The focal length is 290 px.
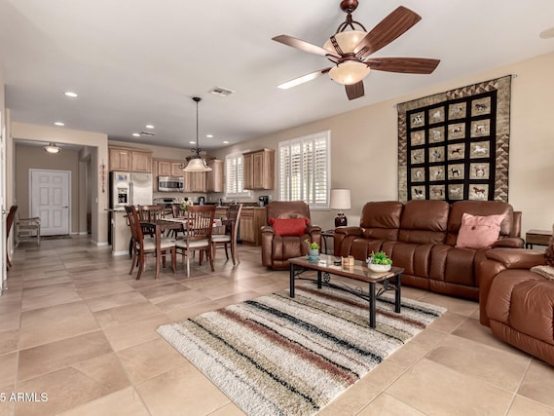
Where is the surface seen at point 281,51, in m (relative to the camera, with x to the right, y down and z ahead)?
(0.06, -1.73, 3.20)

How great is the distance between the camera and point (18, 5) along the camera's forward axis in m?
2.57

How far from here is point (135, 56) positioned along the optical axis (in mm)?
3396

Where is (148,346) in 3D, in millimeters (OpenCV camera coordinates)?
(-910, 984, 2112)

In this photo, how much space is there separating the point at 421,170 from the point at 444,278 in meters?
1.92

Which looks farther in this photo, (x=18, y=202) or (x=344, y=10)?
(x=18, y=202)

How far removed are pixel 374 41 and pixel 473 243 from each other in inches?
93.3

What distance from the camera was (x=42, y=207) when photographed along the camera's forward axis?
356 inches

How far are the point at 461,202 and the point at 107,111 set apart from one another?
600 centimetres

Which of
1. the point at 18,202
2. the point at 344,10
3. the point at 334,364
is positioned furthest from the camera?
the point at 18,202

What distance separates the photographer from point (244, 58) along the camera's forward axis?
3.43m

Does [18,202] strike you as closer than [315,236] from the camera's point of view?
No

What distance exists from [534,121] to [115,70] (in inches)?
205

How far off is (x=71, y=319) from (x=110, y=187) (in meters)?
5.44

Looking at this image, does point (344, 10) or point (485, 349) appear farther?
point (344, 10)

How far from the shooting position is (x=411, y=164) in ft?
14.6

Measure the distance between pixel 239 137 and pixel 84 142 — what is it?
3580mm

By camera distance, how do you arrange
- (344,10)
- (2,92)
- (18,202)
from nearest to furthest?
1. (344,10)
2. (2,92)
3. (18,202)

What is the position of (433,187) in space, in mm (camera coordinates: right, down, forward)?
(2349, -306, 4229)

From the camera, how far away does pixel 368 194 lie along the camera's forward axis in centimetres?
508

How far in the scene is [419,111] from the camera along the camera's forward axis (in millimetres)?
4366

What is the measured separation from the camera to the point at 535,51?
125 inches

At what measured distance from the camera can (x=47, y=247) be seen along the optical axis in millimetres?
6811
